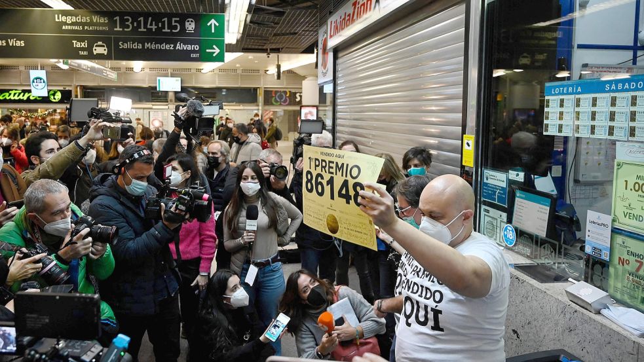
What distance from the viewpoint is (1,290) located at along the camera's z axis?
2.46 meters

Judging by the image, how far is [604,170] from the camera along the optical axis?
2.97 m

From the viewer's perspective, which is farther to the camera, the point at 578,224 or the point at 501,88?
the point at 501,88

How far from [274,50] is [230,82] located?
357 inches

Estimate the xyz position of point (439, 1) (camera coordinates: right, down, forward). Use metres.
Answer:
(1.08, -1.66, 4.97)

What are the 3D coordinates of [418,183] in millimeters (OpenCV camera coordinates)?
(587, 16, 3258)

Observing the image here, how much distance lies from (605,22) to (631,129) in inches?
33.6

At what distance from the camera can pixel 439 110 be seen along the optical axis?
197 inches

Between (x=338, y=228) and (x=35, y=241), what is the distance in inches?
63.1

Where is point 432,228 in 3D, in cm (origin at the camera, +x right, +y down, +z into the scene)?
(42, 18, 204)

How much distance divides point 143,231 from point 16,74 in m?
23.2

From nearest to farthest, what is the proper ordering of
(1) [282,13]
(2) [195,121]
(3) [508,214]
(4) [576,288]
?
(4) [576,288] → (3) [508,214] → (2) [195,121] → (1) [282,13]

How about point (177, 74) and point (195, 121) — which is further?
point (177, 74)

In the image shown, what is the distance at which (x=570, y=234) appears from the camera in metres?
3.31

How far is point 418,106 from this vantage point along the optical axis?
553cm

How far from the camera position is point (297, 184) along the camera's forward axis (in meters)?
5.38

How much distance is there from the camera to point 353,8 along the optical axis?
7.14m

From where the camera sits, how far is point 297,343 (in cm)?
337

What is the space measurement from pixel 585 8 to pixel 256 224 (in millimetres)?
2627

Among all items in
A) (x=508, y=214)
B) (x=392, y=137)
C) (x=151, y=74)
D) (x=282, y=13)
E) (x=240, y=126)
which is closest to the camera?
(x=508, y=214)

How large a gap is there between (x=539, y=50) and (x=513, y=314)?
184 cm

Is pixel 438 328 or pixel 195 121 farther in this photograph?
pixel 195 121

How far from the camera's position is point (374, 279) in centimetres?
466
